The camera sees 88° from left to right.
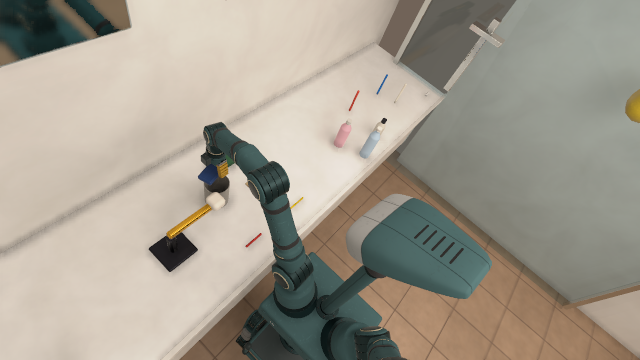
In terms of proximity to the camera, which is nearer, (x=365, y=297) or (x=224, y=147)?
(x=224, y=147)

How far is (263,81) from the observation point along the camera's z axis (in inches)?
66.36

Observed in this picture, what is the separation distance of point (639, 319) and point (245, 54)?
321.7cm

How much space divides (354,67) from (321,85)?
0.340m

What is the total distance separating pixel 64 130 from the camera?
3.324 ft

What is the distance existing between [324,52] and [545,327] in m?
2.581

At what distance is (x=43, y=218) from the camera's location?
118.6 centimetres

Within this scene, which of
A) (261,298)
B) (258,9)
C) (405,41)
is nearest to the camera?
(258,9)

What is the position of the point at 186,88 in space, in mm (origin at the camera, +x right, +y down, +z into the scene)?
(-518, -355, 1295)

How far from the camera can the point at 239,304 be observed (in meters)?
2.059

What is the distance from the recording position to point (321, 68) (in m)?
2.102

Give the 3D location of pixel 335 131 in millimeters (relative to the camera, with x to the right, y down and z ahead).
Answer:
(87, -272, 1873)

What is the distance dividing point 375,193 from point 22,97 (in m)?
2.330

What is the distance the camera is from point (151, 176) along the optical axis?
4.722 ft

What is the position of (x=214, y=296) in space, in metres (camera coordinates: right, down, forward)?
(-0.393, 0.434, 1.245)

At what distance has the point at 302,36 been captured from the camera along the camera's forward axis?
1680 mm

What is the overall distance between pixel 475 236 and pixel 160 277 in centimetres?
249.8

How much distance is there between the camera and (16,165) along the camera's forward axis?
0.971 metres

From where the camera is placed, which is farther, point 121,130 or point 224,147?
point 121,130

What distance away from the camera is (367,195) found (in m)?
2.775

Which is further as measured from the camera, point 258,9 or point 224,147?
point 258,9

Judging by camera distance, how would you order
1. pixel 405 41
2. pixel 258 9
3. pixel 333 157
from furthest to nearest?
pixel 405 41
pixel 333 157
pixel 258 9

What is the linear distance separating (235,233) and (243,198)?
6.79 inches
